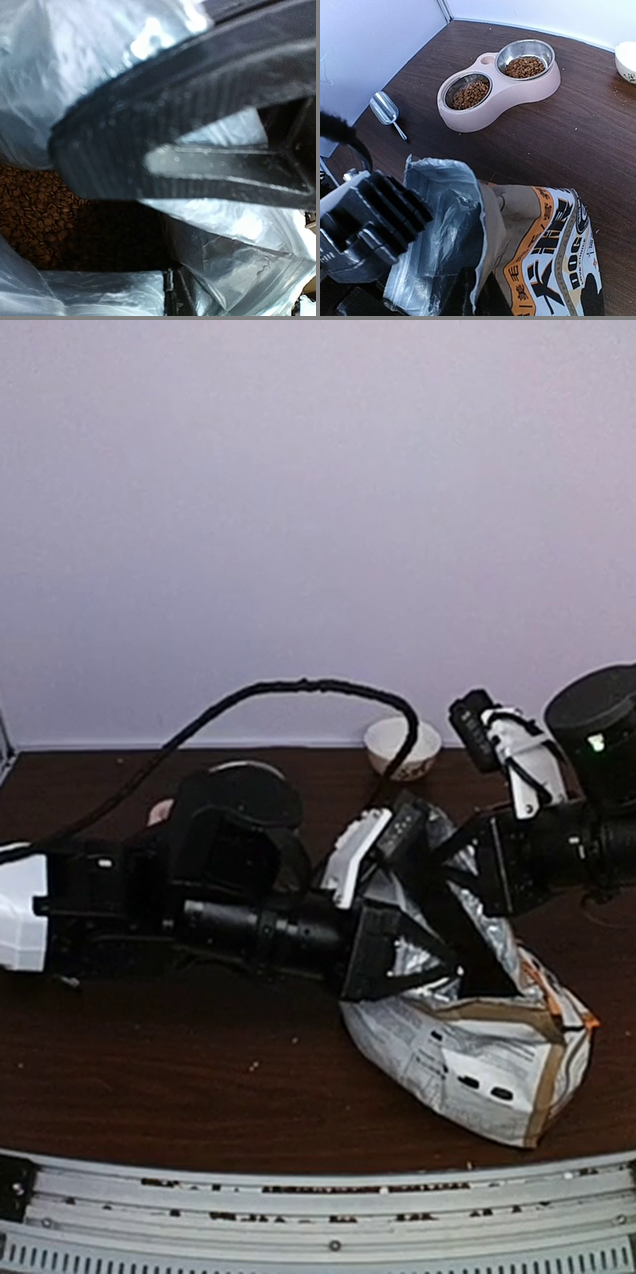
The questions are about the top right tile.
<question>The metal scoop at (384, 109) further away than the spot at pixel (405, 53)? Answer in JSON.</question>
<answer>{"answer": false}</answer>
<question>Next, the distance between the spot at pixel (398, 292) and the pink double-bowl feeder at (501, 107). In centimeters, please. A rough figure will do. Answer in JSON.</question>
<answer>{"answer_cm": 43}</answer>
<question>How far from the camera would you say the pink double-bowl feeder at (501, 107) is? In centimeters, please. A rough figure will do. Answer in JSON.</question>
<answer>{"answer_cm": 48}</answer>
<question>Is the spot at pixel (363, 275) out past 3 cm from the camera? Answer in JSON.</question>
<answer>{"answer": true}</answer>
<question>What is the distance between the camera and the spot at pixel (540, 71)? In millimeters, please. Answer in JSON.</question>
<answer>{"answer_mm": 473}</answer>
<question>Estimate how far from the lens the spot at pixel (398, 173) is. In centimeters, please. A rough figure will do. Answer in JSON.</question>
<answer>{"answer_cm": 50}</answer>
